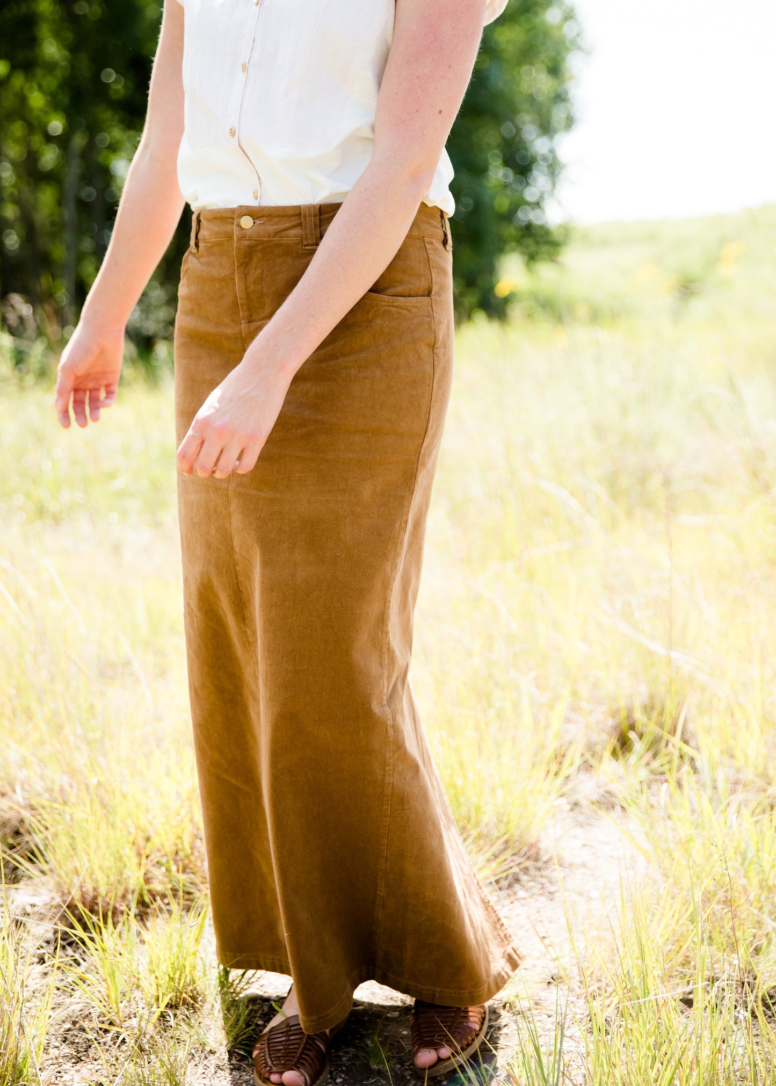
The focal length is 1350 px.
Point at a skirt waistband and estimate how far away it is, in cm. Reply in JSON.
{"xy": [294, 223], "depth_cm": 146.7}
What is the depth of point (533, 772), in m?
2.191
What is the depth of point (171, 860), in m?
2.012
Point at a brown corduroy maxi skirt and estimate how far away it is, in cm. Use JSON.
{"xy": [325, 634], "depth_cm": 151.3}
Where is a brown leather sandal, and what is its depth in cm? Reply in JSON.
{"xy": [445, 1035], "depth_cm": 166.5}
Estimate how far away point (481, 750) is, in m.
2.233
